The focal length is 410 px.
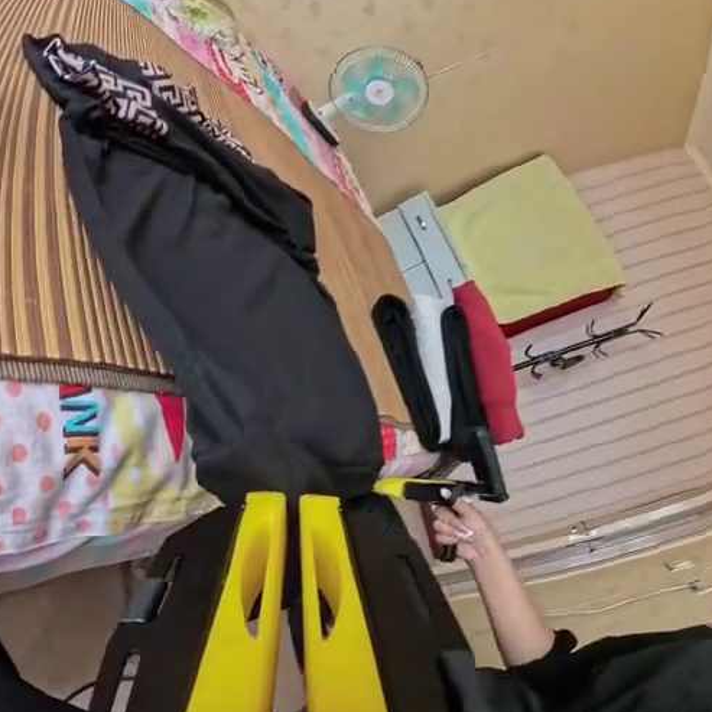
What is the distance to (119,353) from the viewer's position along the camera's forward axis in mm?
262

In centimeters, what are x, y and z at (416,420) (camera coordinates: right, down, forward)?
(13.5, 13.8, 90.2)

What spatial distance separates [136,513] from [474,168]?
2.985 metres

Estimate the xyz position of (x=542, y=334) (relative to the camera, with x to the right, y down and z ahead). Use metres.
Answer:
(1.270, -0.214, 2.759)

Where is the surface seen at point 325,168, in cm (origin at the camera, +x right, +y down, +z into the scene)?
(-8.2, -64.2, 136.8)

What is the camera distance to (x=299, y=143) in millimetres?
1245

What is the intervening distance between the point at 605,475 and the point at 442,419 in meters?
2.228

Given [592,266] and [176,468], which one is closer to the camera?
[176,468]

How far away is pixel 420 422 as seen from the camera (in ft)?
2.975

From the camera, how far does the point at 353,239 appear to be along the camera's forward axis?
1.191 m

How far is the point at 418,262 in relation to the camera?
8.759ft

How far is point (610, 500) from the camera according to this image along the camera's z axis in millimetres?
2421

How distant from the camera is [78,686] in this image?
20.76 inches

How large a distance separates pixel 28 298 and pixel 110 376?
3.04 inches

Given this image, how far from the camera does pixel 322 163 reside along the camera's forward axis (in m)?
1.366

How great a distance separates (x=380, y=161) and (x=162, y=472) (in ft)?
8.318

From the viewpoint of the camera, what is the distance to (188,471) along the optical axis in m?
0.292

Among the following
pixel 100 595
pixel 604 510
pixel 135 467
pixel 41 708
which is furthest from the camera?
pixel 604 510

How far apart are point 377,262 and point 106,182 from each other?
40.85 inches

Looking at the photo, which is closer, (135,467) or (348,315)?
(135,467)

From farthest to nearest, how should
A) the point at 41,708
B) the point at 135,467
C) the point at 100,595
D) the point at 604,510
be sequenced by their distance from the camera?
1. the point at 604,510
2. the point at 100,595
3. the point at 135,467
4. the point at 41,708

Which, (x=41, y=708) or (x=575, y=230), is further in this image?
(x=575, y=230)

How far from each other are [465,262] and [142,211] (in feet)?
8.559
